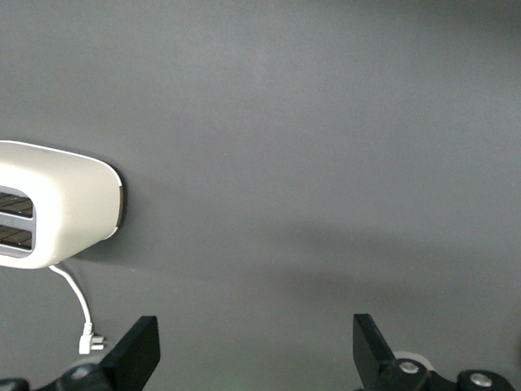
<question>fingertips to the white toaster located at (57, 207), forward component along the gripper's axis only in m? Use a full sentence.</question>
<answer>The fingertips would draw even with the white toaster located at (57, 207) after a forward move of 0.24 m.</answer>
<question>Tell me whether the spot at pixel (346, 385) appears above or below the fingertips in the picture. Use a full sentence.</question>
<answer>The spot at pixel (346, 385) appears below the fingertips in the picture.</answer>
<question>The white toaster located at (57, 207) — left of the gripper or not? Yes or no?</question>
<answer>Yes</answer>
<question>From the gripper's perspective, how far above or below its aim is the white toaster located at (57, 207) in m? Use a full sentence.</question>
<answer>In the end effector frame, the vertical misalignment between the approach axis and the white toaster located at (57, 207) is 0.05 m up.</answer>
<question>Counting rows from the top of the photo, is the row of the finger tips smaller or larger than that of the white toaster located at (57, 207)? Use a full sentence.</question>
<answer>The row number is larger for the finger tips.</answer>
